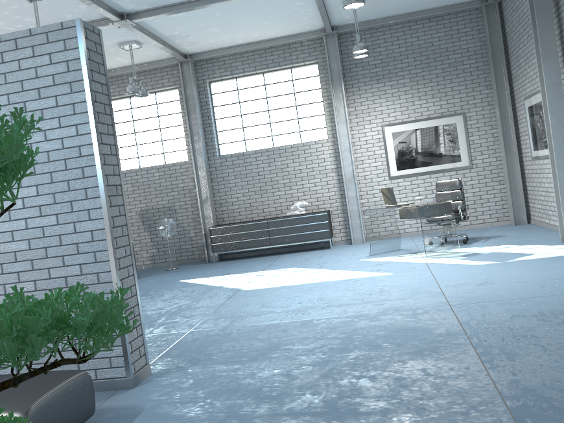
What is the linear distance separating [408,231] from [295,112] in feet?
10.2

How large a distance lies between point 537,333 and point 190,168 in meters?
8.38

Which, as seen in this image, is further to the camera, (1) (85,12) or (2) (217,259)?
(2) (217,259)

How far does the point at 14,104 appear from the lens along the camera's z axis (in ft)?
12.8

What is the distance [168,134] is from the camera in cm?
1153

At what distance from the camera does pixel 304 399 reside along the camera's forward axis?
3.24 metres

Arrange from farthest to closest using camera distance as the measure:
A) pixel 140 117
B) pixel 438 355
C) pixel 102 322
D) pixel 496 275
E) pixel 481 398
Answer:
pixel 140 117
pixel 496 275
pixel 438 355
pixel 481 398
pixel 102 322

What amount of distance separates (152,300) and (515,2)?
719 centimetres

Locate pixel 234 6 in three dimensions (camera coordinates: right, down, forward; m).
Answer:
(-0.72, -3.07, 8.55)

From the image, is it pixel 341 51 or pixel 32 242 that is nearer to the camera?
pixel 32 242

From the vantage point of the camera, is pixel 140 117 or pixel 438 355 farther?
pixel 140 117

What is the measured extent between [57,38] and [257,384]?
2624 mm

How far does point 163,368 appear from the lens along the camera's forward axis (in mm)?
4239

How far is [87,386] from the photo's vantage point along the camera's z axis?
3257 millimetres

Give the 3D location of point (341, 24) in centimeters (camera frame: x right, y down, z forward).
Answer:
(108, -339, 1040)

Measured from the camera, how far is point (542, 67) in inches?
285

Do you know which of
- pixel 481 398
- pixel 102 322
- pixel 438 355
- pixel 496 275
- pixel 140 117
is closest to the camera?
pixel 102 322

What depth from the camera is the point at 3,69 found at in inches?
153

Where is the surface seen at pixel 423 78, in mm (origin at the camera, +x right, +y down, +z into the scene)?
(2582, -2419, 10474)

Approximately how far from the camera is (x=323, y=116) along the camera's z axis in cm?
1100

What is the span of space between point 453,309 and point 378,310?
66 centimetres

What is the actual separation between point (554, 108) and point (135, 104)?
25.6ft

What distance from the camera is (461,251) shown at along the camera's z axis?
26.2 feet
